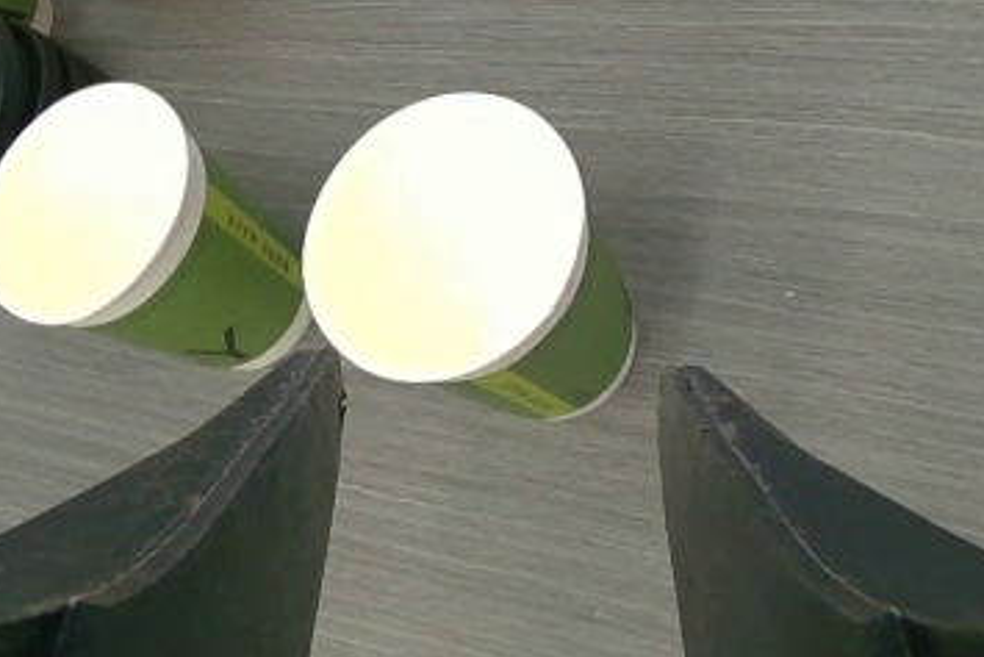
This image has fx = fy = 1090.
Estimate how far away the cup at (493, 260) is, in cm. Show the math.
Physical span ≈ 8.2 cm
Edge pixels: (322, 328), (588, 223)
Span in pixels = √((588 - 322)² + (328 - 223)²) = 286 px
Depth = focal length × physical span / span in pixels = 1090 × 8.2 / 286 = 31.3 cm
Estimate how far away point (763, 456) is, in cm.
10.5
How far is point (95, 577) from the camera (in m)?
0.074
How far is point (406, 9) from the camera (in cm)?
49.2
